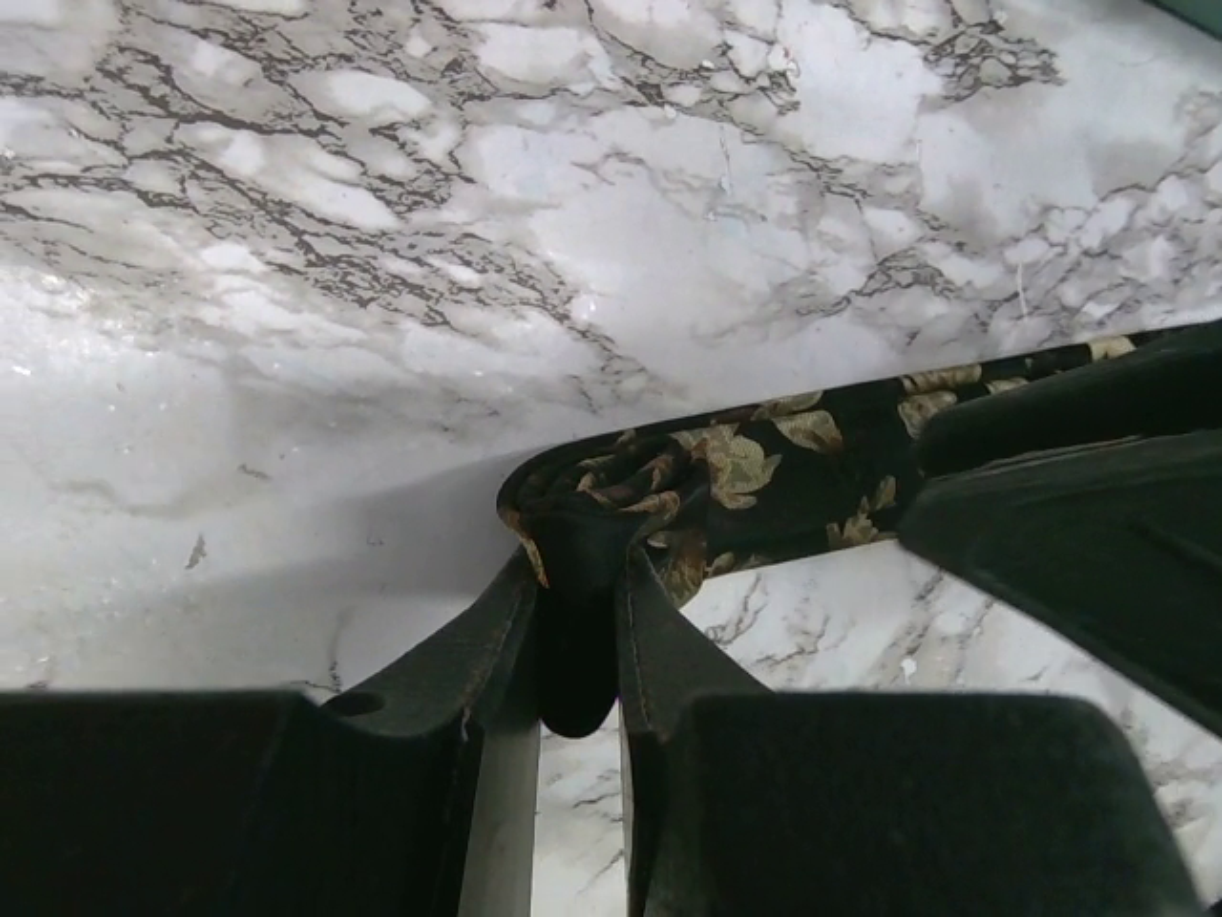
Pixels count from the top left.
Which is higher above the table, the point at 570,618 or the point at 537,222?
The point at 570,618 is higher.
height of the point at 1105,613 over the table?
It's 10.0 cm up.
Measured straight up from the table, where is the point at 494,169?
Its height is 0.0 cm.
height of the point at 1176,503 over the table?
Its height is 10.9 cm.
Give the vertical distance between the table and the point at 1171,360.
Its height is 9.2 cm.
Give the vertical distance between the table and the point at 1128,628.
Its height is 10.3 cm.
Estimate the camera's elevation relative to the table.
It's 16.9 cm up.
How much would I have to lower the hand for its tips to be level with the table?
The drop is 3.7 cm.
